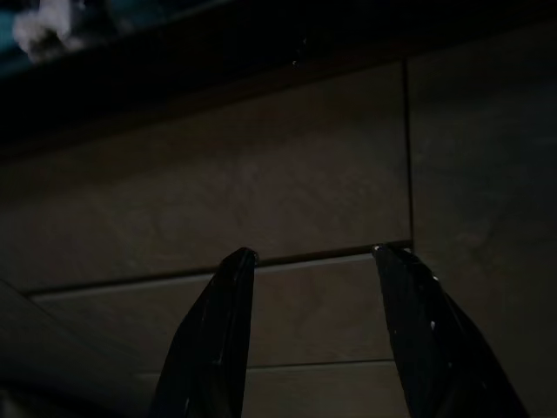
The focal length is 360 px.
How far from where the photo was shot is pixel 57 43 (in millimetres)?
302

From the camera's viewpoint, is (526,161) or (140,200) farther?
(140,200)

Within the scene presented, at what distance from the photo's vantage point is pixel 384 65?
0.760ft

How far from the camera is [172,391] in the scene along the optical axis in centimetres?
6.1

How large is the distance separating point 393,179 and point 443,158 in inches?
1.61

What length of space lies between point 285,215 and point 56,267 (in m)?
0.294

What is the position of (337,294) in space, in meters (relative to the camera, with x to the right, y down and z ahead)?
(0.062, 0.101, 0.404)

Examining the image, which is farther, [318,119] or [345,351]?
[345,351]

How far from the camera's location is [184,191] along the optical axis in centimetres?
31.8

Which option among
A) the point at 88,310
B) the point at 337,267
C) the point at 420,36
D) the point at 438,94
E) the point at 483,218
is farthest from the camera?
the point at 88,310

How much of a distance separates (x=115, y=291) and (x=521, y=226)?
45.1 centimetres

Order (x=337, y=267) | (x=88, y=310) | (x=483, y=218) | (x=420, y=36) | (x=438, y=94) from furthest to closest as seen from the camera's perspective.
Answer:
(x=88, y=310), (x=337, y=267), (x=483, y=218), (x=438, y=94), (x=420, y=36)

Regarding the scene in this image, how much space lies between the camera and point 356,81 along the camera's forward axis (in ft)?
0.788

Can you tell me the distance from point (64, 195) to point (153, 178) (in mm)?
100

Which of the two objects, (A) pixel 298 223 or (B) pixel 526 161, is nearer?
(B) pixel 526 161

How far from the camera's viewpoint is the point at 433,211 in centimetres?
31.2

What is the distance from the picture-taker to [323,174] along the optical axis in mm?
295

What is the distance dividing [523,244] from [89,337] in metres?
0.581

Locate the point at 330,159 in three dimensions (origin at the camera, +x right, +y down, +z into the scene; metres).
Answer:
(0.038, -0.038, 0.284)

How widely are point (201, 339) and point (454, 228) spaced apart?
30.8 cm

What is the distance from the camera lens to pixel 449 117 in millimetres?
252

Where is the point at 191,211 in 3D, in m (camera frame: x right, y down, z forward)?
(-0.087, 0.004, 0.334)

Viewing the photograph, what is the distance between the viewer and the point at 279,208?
32.3 centimetres
